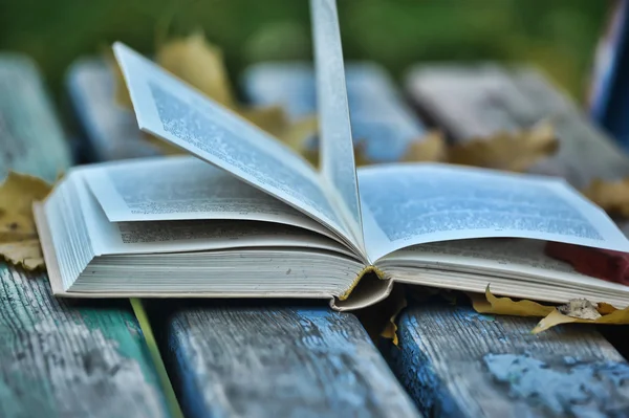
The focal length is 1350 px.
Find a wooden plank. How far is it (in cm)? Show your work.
Location: (364, 97)
Edges: (246, 70), (425, 133)
Size in the image = sqrt((425 - 246)^2 + (133 - 70)^2) = 190 px
True size: about 13.4 cm
Depth = focal length * true size / size in the image = 1350 * 13.4 / 190 = 95.2 cm
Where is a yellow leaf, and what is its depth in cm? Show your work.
Location: (507, 149)
Edges: (449, 158), (557, 141)
Size in the image = sqrt((557 - 449)^2 + (158 - 141)^2) = 109 px
True size: about 6.6 cm
Depth = focal length * true size / size in the image = 1350 * 6.6 / 109 = 81.7 cm
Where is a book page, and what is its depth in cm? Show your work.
Location: (189, 232)
Edges: (86, 223), (352, 253)
Size in the image = sqrt((352 - 86)^2 + (253 - 223)^2) = 268 px
True size: about 12.9 cm
Depth = focal length * true size / size in the image = 1350 * 12.9 / 268 = 65.0 cm
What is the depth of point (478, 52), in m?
1.228
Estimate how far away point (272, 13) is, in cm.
122.7
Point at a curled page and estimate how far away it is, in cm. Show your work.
Location: (183, 194)
Edges: (83, 175), (332, 234)
Size in the image = sqrt((332 - 83)^2 + (234 - 175)^2) = 256 px
True size: about 12.7 cm
Depth = focal length * true size / size in the image = 1350 * 12.7 / 256 = 67.0 cm
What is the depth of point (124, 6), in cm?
118.3
